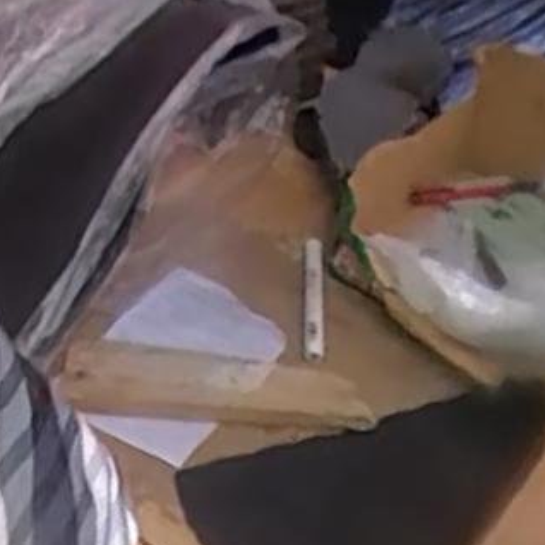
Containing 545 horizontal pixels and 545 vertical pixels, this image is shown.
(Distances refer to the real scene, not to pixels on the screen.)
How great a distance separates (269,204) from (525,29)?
856 mm

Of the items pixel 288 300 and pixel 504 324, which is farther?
pixel 288 300

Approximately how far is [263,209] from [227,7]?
0.613 feet

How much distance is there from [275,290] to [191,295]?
2.83 inches

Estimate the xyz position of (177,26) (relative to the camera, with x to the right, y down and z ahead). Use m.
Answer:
(-0.085, -0.222, 1.035)

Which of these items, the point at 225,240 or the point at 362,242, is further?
the point at 225,240

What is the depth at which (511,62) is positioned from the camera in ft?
3.44

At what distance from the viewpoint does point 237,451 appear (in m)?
0.87

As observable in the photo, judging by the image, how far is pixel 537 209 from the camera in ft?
3.49

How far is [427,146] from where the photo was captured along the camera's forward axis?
1158mm

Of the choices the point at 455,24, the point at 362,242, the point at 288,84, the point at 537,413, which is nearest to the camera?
the point at 537,413

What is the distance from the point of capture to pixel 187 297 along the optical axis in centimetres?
97.0

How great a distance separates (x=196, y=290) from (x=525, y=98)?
0.37m

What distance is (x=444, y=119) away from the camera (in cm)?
112.6

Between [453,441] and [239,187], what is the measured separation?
35.9 centimetres

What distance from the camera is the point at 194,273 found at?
0.99 metres

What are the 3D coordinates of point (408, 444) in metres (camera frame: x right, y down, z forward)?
(0.102, 0.129, 0.844)

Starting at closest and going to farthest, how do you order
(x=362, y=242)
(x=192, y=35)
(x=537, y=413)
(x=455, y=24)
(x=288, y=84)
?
(x=537, y=413)
(x=362, y=242)
(x=192, y=35)
(x=288, y=84)
(x=455, y=24)

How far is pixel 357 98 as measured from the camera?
114.7 centimetres

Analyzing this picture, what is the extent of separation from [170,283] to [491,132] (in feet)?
1.18

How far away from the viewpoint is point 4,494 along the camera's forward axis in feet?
0.81

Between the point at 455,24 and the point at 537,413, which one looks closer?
the point at 537,413

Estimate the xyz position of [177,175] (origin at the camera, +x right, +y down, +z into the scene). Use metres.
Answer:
(-0.088, -0.090, 1.059)
